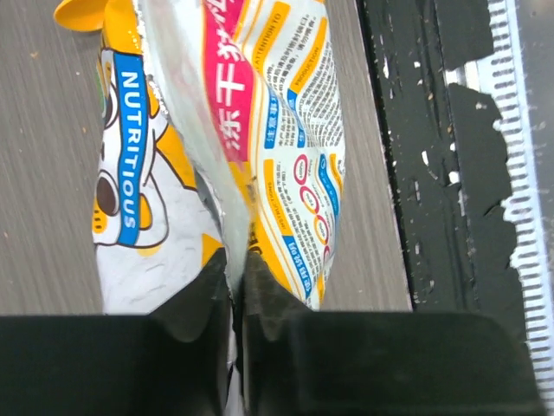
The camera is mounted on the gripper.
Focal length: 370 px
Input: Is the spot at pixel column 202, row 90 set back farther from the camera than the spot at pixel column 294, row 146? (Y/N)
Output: N
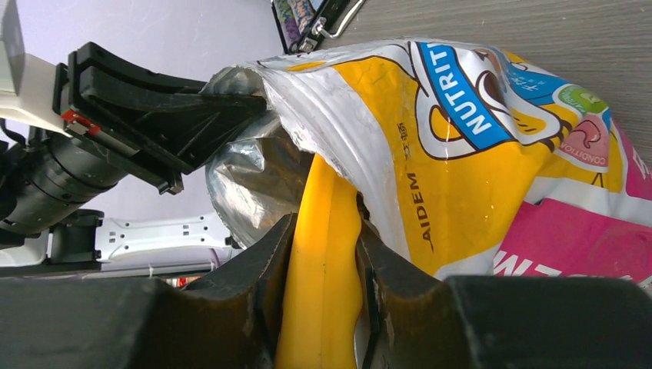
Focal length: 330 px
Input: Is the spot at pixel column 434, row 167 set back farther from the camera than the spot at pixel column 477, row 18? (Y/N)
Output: N
